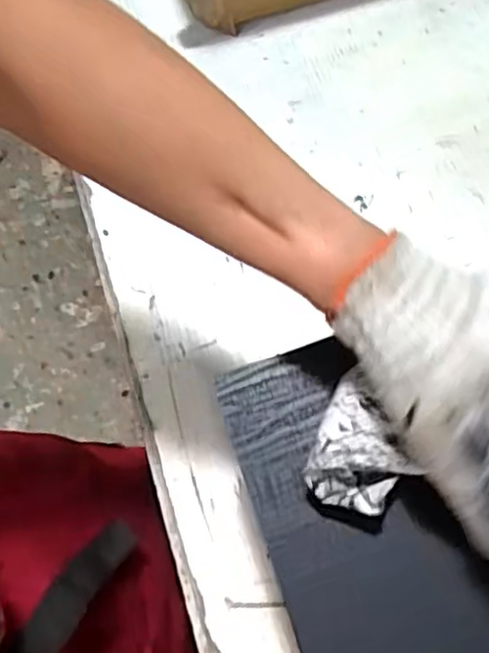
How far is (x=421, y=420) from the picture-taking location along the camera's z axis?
26.3 centimetres

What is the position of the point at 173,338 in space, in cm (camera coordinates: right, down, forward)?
(-4.9, 0.7, 49.8)

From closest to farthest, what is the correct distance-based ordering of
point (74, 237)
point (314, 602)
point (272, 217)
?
point (272, 217) < point (314, 602) < point (74, 237)

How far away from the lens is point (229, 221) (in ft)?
0.93

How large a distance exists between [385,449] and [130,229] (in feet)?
0.99

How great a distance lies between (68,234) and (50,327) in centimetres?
21.1

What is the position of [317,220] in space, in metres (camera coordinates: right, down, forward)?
(0.030, -0.044, 0.279)

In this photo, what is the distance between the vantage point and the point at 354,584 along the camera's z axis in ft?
1.01

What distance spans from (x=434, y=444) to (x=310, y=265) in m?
0.09

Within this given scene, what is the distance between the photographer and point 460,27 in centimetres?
57.1

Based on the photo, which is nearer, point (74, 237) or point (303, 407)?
point (303, 407)

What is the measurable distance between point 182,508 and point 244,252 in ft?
0.77

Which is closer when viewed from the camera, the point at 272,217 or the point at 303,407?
the point at 272,217

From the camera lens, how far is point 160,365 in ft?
1.63

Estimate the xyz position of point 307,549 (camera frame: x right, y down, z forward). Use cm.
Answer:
(2.9, 9.7, 31.1)

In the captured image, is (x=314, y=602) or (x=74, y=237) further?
(x=74, y=237)

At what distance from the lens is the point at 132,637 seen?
495 millimetres

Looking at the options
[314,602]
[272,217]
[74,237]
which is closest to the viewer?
[272,217]

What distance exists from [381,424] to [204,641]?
226 millimetres

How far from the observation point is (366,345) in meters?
0.28

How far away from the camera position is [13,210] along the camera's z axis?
1.56 metres

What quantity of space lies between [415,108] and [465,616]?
394 mm

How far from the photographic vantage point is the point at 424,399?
10.28 inches
